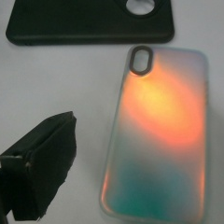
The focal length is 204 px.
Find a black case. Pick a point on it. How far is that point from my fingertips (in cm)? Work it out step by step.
Where the fingertips would meet: pixel (156, 123), depth ≈ 11.2 cm
Black case: pixel (88, 22), depth ≈ 19.8 cm
Forward = object depth - fingertip depth = 19.8 - 11.2 = 8.6 cm
Right of the fingertips ≈ -6.0 cm
Down from the fingertips ≈ -9.4 cm
Distance = sqrt(forward^2 + right^2 + down^2) = sqrt(8.6^2 + (-6.0)^2 + (-9.4)^2) = 14.1 cm
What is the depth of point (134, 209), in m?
0.144
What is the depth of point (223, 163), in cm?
15.8
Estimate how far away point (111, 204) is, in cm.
14.6
